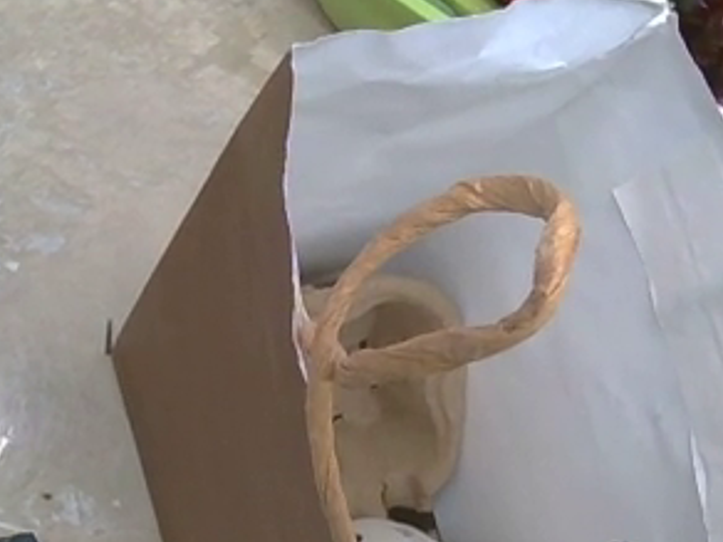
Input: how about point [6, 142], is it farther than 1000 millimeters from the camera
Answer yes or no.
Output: no
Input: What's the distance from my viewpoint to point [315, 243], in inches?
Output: 14.0 inches.
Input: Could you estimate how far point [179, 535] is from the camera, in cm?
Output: Somewhere near 38.8 centimeters.
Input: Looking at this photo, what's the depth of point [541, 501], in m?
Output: That's 0.328 meters.
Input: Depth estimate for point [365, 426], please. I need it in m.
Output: 0.399 meters or so.
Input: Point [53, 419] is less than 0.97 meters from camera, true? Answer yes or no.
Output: yes
